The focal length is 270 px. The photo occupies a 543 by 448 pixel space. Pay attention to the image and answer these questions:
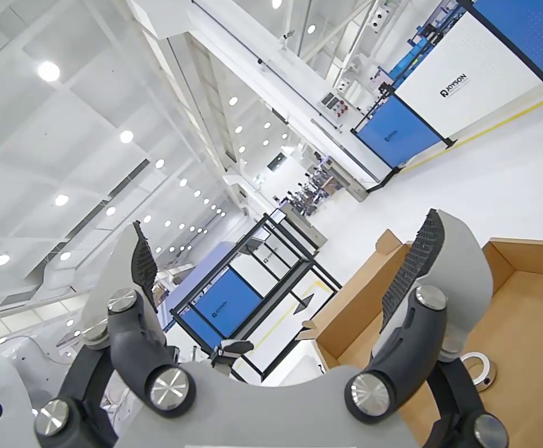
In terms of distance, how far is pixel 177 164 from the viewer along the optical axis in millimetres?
5962

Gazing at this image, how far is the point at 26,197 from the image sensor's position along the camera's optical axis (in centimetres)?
386.7

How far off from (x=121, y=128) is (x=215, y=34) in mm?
2239

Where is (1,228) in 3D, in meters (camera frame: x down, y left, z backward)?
(0.085, 3.847, -3.912)

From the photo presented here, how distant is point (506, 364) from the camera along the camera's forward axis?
30.6 centimetres

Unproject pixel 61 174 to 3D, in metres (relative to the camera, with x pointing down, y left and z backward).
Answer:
(-0.700, 3.071, -4.042)

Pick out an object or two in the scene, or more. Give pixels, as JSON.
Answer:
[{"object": "metal ring", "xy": [479, 366]}]

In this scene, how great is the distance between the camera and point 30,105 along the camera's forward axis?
302.8 cm

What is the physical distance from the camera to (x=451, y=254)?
3.33 inches

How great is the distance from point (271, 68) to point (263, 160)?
3.106 meters

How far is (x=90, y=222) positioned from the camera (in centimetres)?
524.2

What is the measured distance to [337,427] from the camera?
0.056m

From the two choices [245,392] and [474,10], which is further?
[474,10]

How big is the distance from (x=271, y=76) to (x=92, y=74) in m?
2.210

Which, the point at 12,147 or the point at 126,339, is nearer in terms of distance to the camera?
the point at 126,339

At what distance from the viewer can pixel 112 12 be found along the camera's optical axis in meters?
2.894

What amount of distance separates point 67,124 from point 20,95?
2.220 ft

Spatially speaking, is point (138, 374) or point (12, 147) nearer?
point (138, 374)
